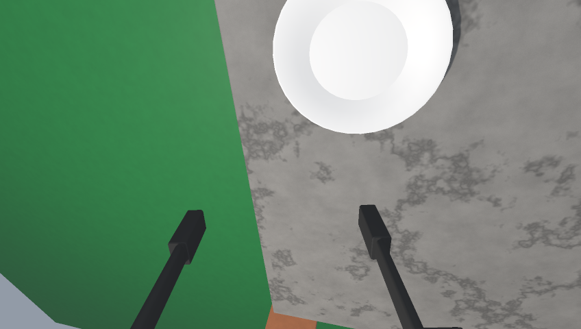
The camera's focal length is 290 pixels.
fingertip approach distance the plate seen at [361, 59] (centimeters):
25.2
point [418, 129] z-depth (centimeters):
42.9
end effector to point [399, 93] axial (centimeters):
24.4
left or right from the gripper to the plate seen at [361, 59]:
right
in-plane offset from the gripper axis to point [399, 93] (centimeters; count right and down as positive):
+15.3, -3.5
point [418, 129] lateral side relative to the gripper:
right
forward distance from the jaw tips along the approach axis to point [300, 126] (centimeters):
29.9
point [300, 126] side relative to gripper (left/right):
right
